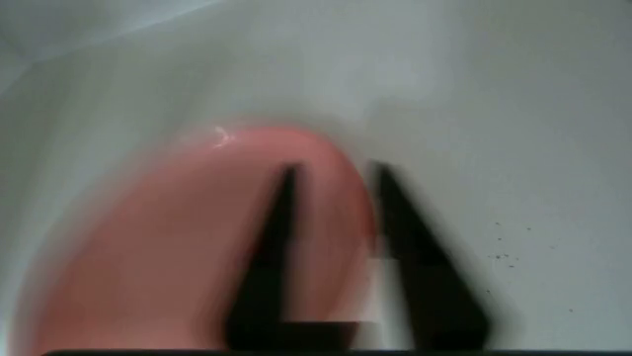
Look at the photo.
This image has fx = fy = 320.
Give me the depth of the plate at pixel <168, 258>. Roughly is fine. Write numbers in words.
Seven inches.
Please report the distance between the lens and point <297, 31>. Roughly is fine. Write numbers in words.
Eleven inches.
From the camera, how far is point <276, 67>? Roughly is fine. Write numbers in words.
Ten inches.
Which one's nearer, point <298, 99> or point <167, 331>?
Point <167, 331>.
